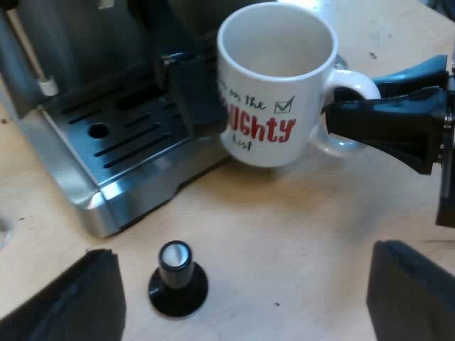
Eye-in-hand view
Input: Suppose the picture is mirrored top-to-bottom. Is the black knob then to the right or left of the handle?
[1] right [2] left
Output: 2
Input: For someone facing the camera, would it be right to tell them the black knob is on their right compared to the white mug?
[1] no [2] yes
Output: 2
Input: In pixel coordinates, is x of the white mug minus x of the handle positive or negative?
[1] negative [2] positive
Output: 1
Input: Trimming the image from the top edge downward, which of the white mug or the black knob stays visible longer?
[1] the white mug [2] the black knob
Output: 2
